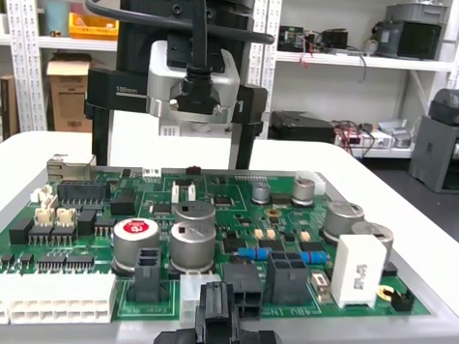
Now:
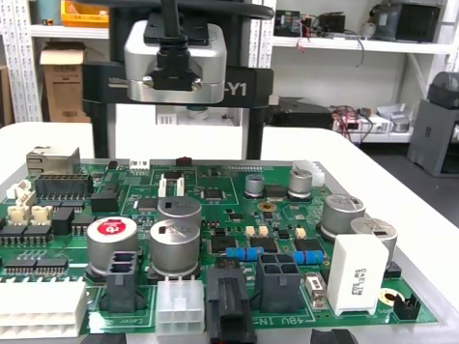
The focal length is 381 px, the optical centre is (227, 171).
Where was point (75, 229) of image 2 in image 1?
[98, 230]
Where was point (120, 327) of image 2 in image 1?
[146, 315]
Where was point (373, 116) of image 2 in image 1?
[375, 131]
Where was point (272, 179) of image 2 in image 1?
[276, 187]
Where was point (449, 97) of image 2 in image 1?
[451, 113]
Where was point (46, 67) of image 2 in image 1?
[53, 77]
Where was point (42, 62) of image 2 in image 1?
[48, 72]
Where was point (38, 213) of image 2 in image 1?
[62, 215]
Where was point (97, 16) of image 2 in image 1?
[104, 29]
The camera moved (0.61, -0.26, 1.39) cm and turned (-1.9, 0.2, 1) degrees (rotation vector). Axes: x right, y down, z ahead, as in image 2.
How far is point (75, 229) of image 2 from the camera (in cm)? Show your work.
Same point in image 1: (98, 230)
Lens distortion: small
Without the rotation = (98, 230) rotated by (1.9, -0.2, -1) degrees = (98, 219)
Parallax in x = 98 - 75 = 23 px
Pixels from centre = 98 - 227 = -129 px
Depth = (focal length · move right - pixels from centre · move ahead) / parallax = (381 · 0.61 - (-129) · 1.39) / 23 = (232.41 - (-179.31)) / 23 = 411.72 / 23 = 17.9 cm
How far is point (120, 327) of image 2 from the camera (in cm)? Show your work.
Same point in image 1: (146, 315)
Lens distortion: small
Without the rotation = (146, 315) rotated by (1.9, -0.2, -1) degrees = (148, 302)
Parallax in x = 148 - 120 = 28 px
Pixels from centre = 148 - 227 = -79 px
Depth = (focal length · move right - pixels from centre · move ahead) / parallax = (381 · 0.61 - (-79) · 1.39) / 28 = (232.41 - (-109.81)) / 28 = 342.22 / 28 = 12.2 cm
